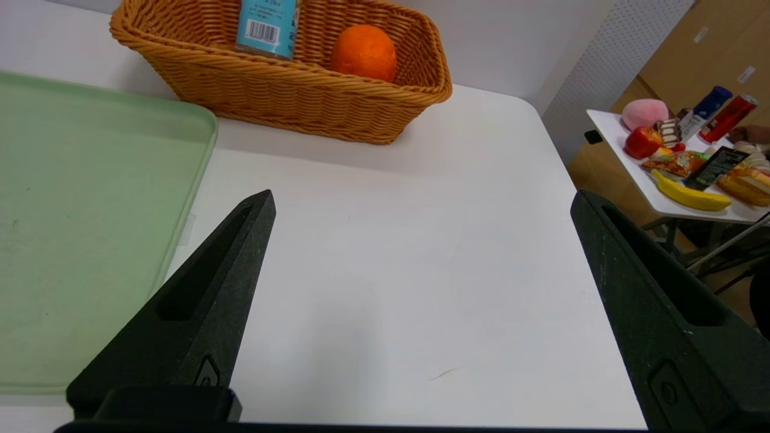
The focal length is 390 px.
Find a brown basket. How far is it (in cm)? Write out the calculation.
Location: (290, 95)
Opposite edges: (157, 71), (449, 71)
Span in the image = 449 - 157 = 292 px
True span: about 27.1 cm
Depth = focal length * true span / span in the image = 390 * 27.1 / 292 = 36.2 cm
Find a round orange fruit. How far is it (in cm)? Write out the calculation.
Location: (364, 50)
Opposite edges: (334, 45), (395, 56)
Span in the image = sqrt((395 - 334)^2 + (56 - 45)^2) = 62 px
True span: about 6.5 cm
Depth = focal length * true span / span in the image = 390 * 6.5 / 62 = 40.9 cm
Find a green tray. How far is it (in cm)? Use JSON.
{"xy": [105, 149], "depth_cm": 33.4}
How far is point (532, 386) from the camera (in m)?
0.288
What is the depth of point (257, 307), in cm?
27.8
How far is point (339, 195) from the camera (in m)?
0.371
